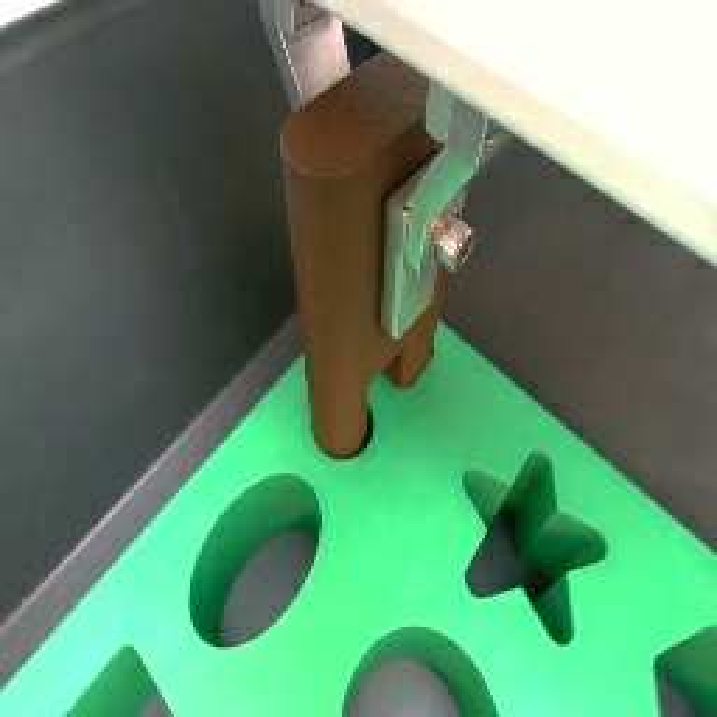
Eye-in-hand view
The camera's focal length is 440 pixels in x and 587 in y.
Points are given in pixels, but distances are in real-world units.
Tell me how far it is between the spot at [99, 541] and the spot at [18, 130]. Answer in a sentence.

The direct distance between the spot at [99, 541] and the spot at [18, 130] works out to 142mm.

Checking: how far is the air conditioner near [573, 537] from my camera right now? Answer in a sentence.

This image doesn't seem to have an air conditioner in it.

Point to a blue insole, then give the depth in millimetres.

I don't see the blue insole anywhere in the frame.

